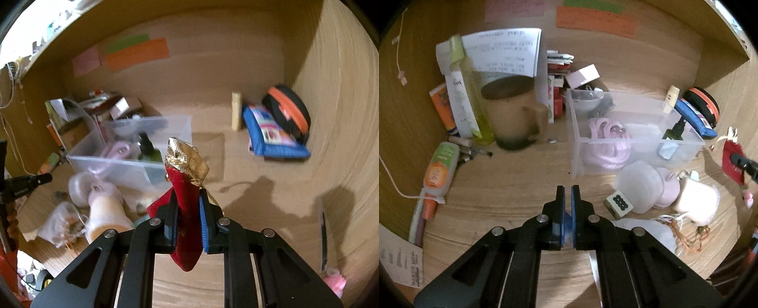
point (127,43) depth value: 304 mm
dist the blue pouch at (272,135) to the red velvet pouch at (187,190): 223 mm
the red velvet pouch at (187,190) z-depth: 94 mm
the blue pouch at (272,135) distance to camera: 238 mm
